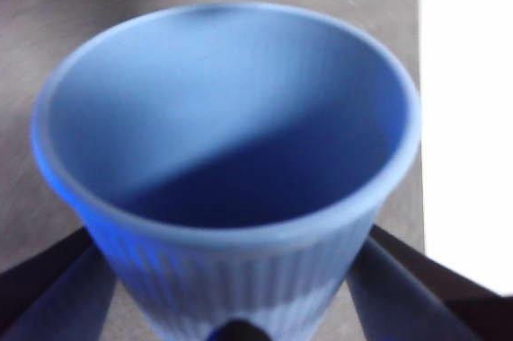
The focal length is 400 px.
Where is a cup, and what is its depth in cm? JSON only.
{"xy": [226, 144], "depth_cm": 13.0}
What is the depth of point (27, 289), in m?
0.080
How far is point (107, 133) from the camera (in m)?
0.101
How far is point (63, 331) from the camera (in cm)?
8.9
